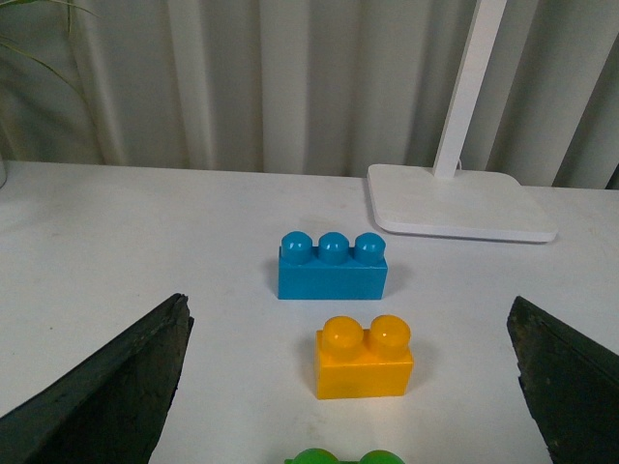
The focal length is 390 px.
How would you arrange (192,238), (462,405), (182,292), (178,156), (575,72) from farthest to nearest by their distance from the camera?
(178,156), (575,72), (192,238), (182,292), (462,405)

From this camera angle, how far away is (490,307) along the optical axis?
35.2cm

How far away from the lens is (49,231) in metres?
0.42

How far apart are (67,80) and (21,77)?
55mm

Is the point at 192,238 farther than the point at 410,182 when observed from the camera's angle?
No

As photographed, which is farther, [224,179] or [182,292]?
[224,179]

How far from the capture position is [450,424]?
25.4cm

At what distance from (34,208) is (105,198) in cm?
7.7

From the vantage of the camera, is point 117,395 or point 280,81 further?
point 280,81

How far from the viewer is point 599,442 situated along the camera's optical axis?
0.07m

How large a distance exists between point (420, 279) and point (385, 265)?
0.07m

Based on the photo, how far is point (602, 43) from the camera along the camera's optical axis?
0.49 meters

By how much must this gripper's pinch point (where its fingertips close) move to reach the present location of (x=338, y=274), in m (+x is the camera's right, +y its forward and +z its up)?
(0.015, 0.228, -0.013)

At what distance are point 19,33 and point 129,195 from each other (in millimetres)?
264

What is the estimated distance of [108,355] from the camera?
2.91 inches

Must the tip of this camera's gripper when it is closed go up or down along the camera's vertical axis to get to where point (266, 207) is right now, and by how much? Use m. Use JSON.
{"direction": "up", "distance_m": 0.056}

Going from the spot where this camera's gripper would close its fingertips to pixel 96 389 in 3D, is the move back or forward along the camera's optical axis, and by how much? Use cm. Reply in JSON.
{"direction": "back", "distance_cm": 3.6}

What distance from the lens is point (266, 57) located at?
535 mm

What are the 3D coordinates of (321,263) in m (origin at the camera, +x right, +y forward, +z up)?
(0.011, 0.328, -0.022)

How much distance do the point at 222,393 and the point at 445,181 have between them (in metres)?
0.41

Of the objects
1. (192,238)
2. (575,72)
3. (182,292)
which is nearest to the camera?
(182,292)

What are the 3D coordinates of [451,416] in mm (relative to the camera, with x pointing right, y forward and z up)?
(96, 259, -121)

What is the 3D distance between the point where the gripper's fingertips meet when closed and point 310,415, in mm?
182

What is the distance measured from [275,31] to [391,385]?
0.46 m

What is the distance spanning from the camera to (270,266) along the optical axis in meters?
0.38

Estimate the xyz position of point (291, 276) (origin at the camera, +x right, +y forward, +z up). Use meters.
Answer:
(-0.015, 0.329, -0.034)

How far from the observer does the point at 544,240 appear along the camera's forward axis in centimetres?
44.0
